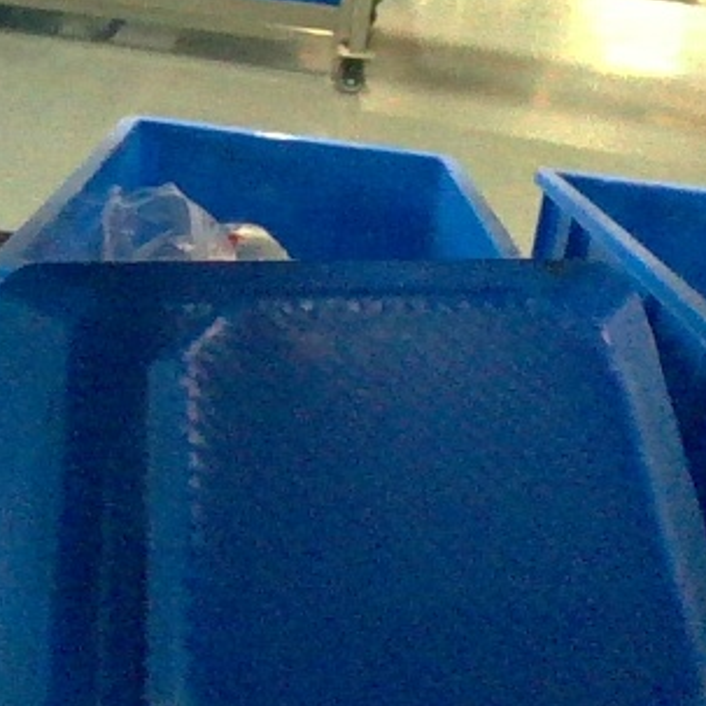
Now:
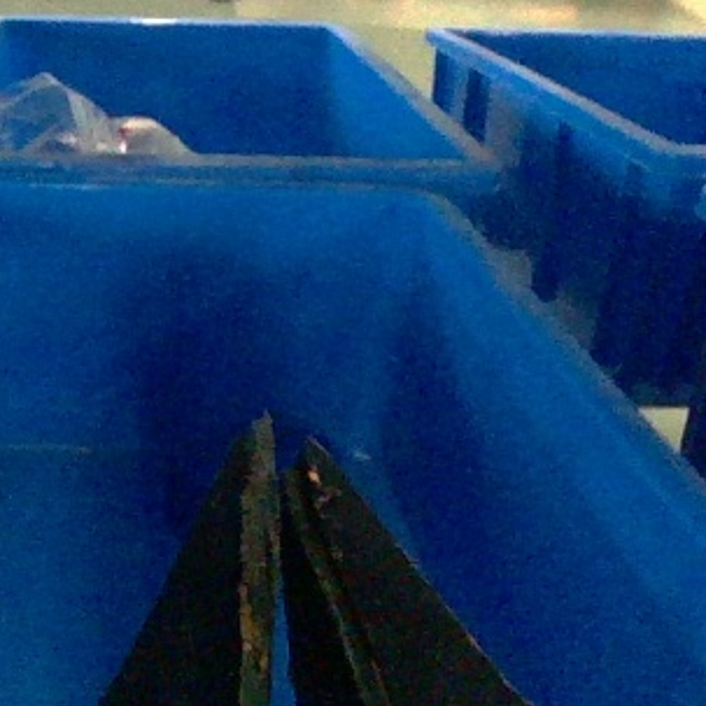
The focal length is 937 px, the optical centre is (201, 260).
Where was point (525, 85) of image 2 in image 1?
[620, 248]
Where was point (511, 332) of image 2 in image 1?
hidden
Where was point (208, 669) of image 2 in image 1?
on the gripper
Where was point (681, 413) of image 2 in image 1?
out of view
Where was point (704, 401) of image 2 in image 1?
out of view
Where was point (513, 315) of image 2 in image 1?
hidden
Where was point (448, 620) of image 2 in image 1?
on the gripper
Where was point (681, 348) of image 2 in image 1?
out of view
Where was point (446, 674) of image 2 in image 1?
on the gripper
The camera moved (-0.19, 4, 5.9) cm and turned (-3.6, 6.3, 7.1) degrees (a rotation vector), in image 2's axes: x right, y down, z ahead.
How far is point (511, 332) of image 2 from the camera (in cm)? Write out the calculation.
In image 1: hidden, so can't triangulate
Estimated depth ≈ 35.2 cm
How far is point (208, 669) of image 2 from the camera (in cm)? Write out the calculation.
In image 1: it moves with the camera, so can't triangulate
Estimated depth ≈ 6.6 cm
